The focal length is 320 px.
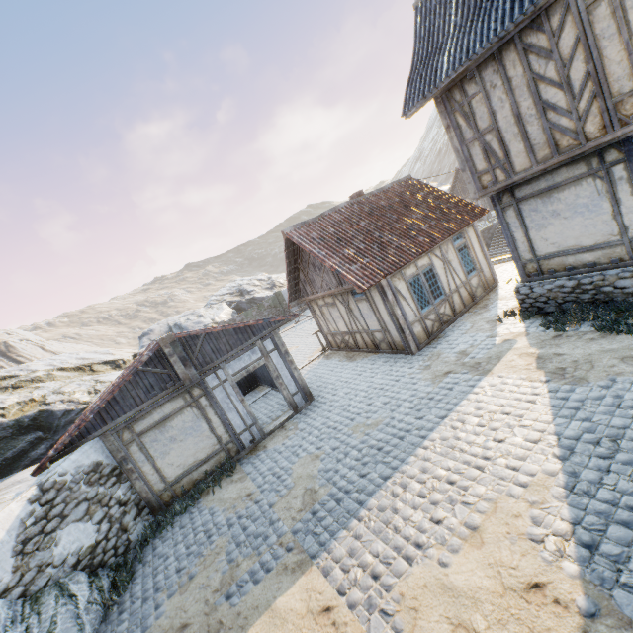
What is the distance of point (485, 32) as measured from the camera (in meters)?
6.91

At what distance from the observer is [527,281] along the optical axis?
9648mm

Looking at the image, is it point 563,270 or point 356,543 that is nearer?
point 356,543

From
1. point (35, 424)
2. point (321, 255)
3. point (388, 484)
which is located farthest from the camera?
point (35, 424)

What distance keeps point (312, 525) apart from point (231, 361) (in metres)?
5.55

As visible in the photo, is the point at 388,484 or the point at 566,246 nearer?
the point at 388,484

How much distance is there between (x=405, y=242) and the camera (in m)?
11.8

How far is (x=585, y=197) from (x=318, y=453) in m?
9.20

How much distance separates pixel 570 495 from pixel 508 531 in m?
1.04

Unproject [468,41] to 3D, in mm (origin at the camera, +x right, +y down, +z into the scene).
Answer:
(3538, -6419, 7375)

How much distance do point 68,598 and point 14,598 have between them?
0.93m

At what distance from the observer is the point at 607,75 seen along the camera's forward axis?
6.08 m

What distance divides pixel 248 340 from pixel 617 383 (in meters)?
9.18

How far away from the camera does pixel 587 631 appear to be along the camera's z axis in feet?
10.7

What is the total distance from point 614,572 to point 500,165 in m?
8.32

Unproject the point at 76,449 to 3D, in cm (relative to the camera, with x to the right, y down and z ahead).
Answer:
(-624, 346, 823)

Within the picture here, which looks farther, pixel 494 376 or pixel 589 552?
pixel 494 376

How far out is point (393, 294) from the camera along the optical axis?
10820 mm

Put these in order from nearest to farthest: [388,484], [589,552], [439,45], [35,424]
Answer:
[589,552]
[388,484]
[439,45]
[35,424]

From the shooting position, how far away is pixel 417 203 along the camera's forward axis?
1399 centimetres

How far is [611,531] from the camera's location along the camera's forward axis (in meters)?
3.92

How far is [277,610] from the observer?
5.00 m

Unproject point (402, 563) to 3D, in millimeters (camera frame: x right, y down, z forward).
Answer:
(1287, 3713, 4762)
